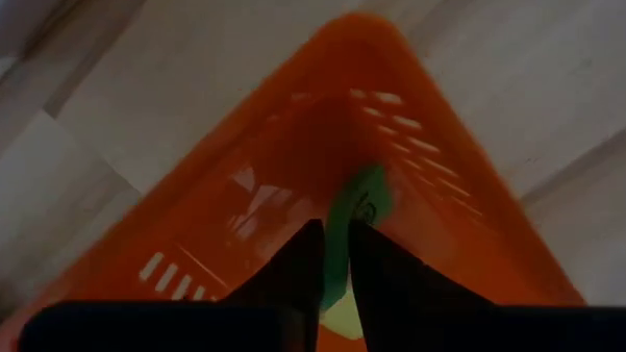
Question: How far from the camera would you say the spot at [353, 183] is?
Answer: Approx. 11.9 cm

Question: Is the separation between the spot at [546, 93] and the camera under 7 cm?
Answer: No

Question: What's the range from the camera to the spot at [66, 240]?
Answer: Approx. 13.2 cm

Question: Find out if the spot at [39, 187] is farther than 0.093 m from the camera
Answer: Yes

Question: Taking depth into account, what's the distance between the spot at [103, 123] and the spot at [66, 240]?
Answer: Approx. 5.4 cm

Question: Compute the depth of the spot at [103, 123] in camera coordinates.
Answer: Approx. 11.5 cm

